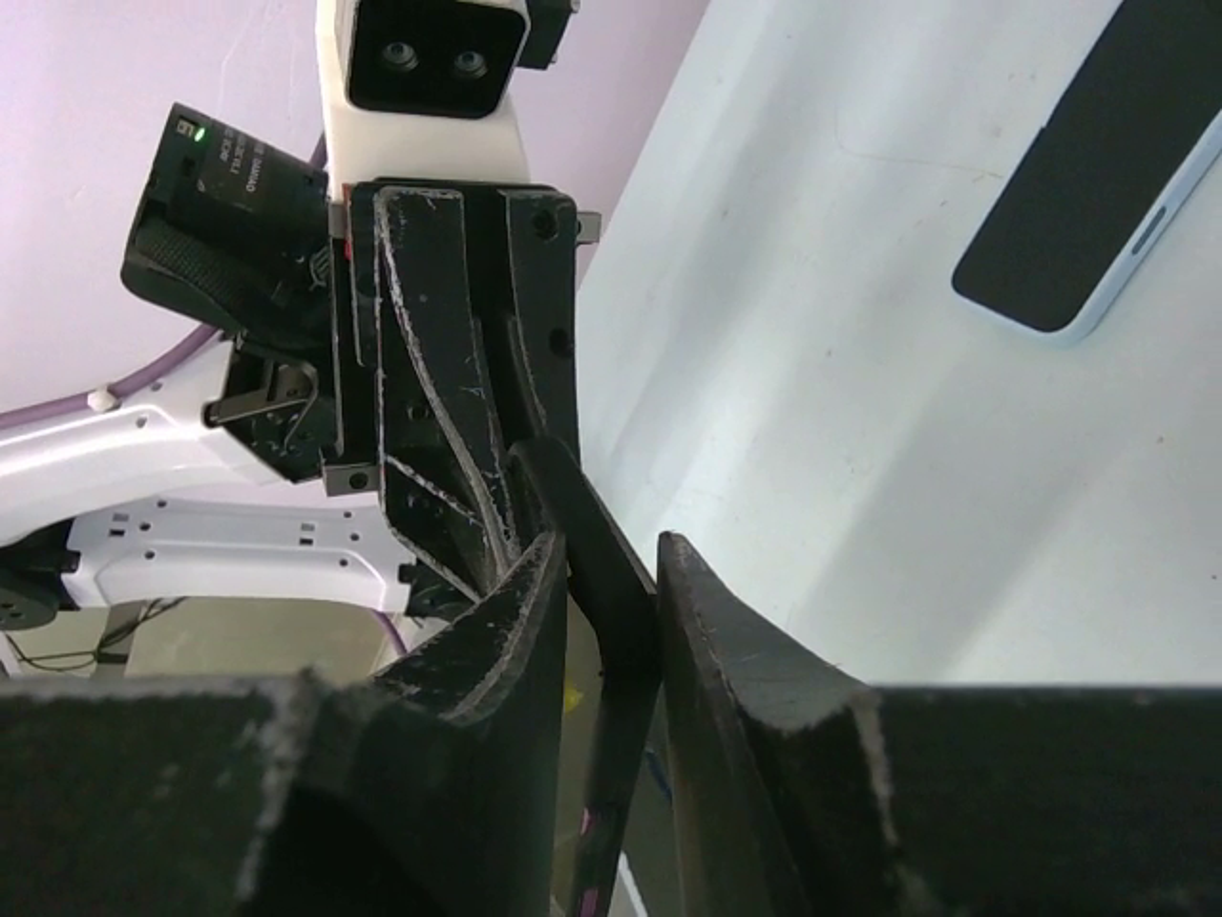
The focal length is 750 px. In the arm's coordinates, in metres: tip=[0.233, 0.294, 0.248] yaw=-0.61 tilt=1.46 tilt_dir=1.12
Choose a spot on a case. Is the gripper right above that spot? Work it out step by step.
Case: at (594, 535)
Going straight down, the gripper lands at: (613, 548)
Error right in the picture ≈ -0.001 m
Error up in the picture ≈ 0.002 m
Picture right, in the arm's axes = (cos(yaw), sin(yaw)) = (cos(-0.61), sin(-0.61)) = (0.820, -0.573)
Picture up, in the arm's axes = (-sin(yaw), cos(yaw)) = (0.573, 0.820)
Move = error right × picture right + error up × picture up = -0.001 × (0.820, -0.573) + 0.002 × (0.573, 0.820) = (0.000, 0.002) m
Goal = tip + move = (0.233, 0.294) + (0.000, 0.002) = (0.233, 0.296) m
Length of the move = √(0.000² + 0.002²) = 0.002 m
Lined up (within 0.02 m)? 0.002 < 0.02, so yes
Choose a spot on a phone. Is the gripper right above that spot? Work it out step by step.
Phone: at (1098, 184)
Going straight down, the gripper lands at: (613, 548)
Error right in the picture ≈ 0.050 m
Error up in the picture ≈ 0.189 m
Picture right, in the arm's axes = (cos(yaw), sin(yaw)) = (cos(-0.61), sin(-0.61)) = (0.820, -0.573)
Picture up, in the arm's axes = (-sin(yaw), cos(yaw)) = (0.573, 0.820)
Move = error right × picture right + error up × picture up = 0.050 × (0.820, -0.573) + 0.189 × (0.573, 0.820) = (0.149, 0.126) m
Goal = tip + move = (0.233, 0.294) + (0.149, 0.126) = (0.382, 0.420) m
Length of the move = √(0.149² + 0.126²) = 0.195 m
Lined up (within 0.02 m)? 0.195 ≥ 0.02, so no
